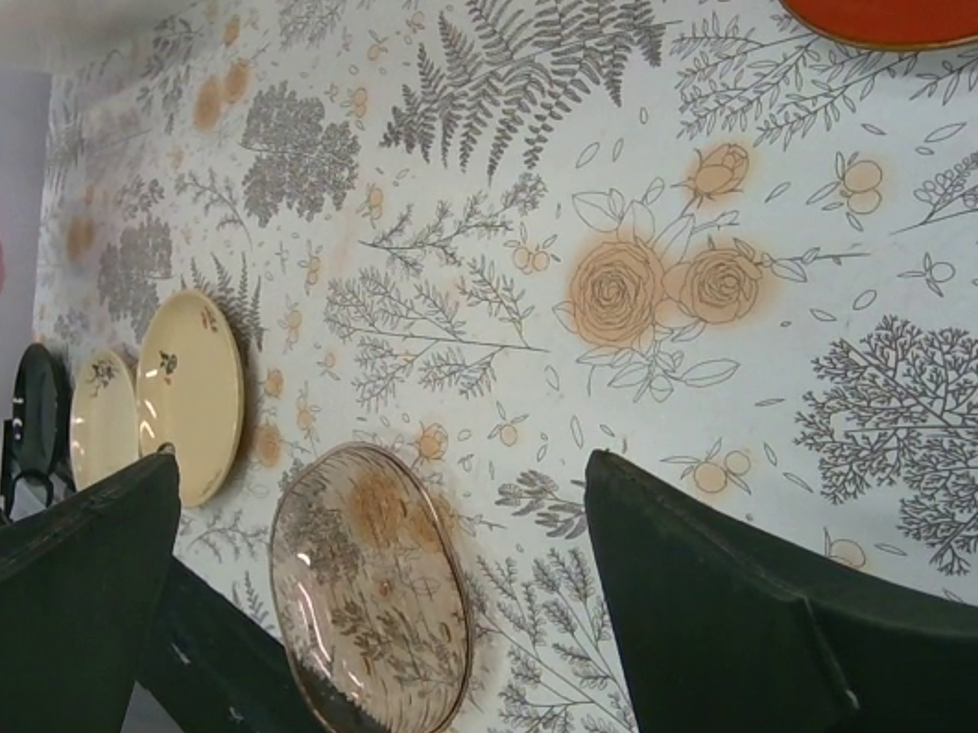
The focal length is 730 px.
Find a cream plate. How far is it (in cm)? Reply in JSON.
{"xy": [189, 364], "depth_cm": 53.1}
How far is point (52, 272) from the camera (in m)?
0.776
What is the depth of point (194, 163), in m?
0.536
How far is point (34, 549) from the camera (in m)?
0.092
